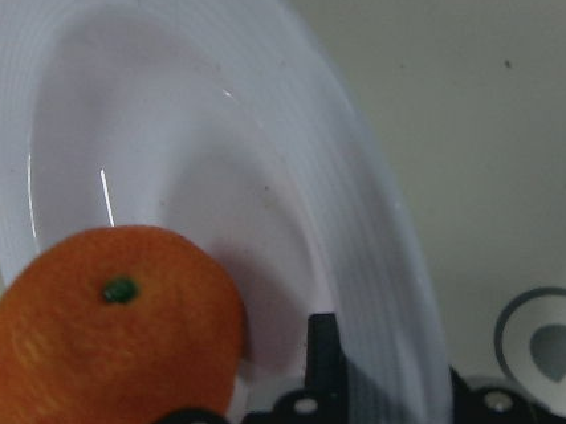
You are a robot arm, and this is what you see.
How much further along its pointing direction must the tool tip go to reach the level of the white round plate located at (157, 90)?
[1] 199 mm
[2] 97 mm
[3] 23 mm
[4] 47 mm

4

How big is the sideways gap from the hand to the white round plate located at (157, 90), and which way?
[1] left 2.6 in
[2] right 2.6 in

1

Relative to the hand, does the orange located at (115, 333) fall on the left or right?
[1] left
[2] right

1

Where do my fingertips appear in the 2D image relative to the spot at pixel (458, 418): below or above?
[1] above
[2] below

1

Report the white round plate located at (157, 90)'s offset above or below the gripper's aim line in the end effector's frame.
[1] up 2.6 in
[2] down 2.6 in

1

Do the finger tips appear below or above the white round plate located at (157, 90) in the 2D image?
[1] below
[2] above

1

